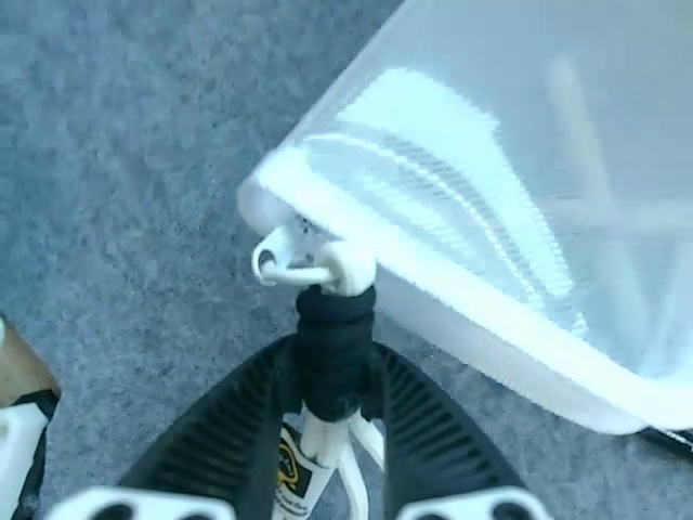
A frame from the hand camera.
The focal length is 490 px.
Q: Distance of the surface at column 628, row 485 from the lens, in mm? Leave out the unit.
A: 187
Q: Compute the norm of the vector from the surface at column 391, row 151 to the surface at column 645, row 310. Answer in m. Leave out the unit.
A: 0.121
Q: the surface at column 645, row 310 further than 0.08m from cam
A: Yes.
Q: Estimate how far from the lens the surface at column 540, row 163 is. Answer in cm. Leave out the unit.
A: 20.6
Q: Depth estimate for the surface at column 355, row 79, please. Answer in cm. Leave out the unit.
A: 21.3
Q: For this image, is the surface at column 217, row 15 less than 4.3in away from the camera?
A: No.
